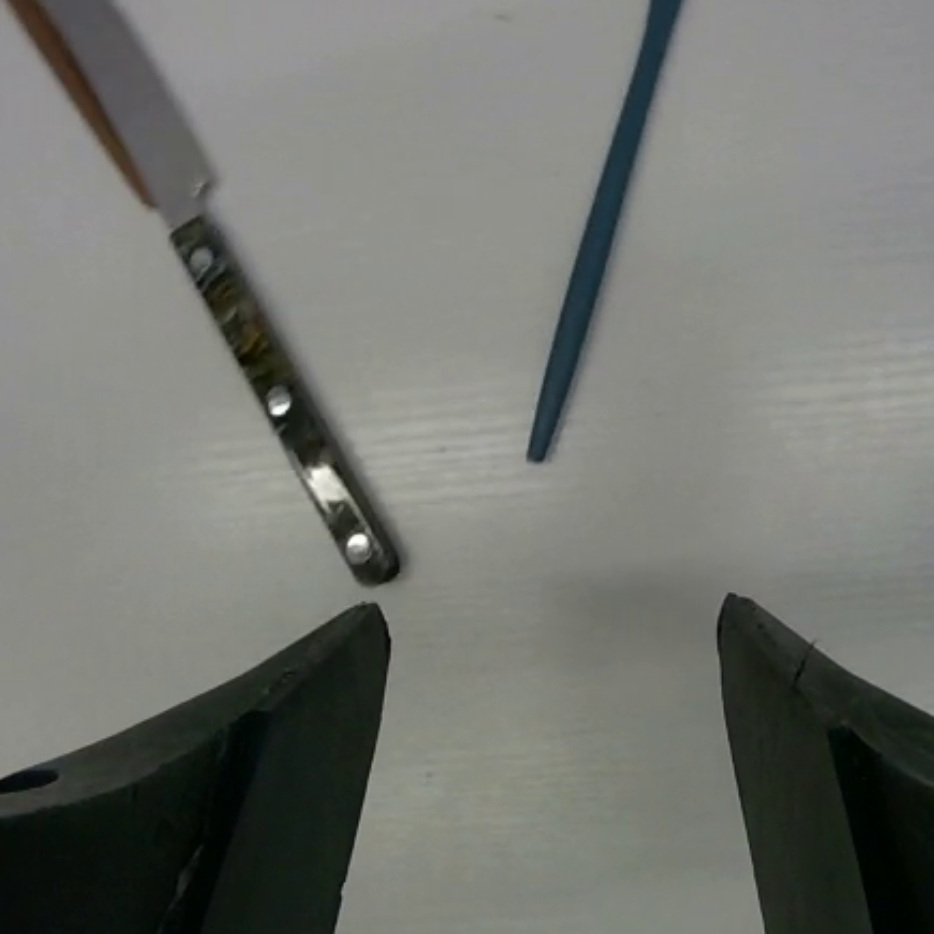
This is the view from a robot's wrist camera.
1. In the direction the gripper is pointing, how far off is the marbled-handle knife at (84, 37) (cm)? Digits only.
17.8
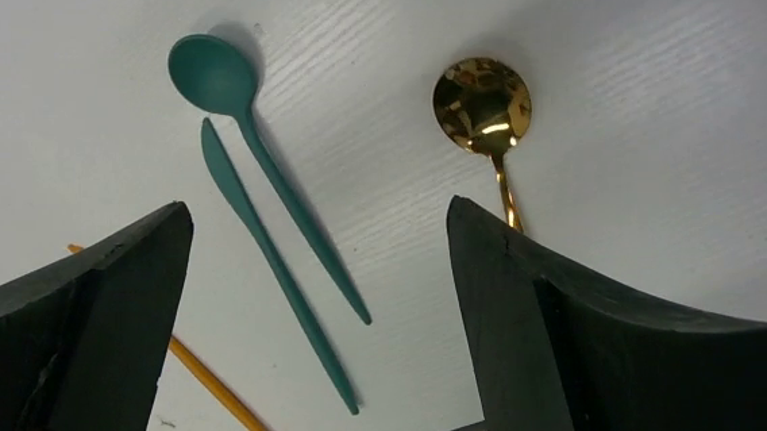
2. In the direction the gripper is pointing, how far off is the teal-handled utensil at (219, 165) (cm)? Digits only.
9.5
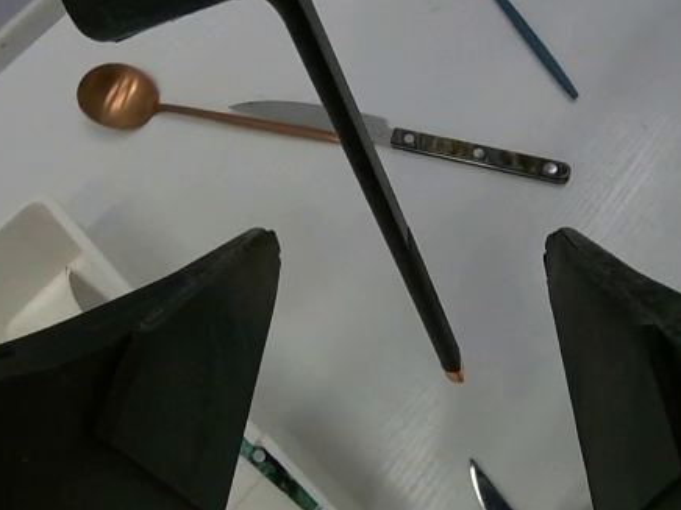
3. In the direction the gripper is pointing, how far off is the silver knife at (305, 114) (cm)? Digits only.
20.8
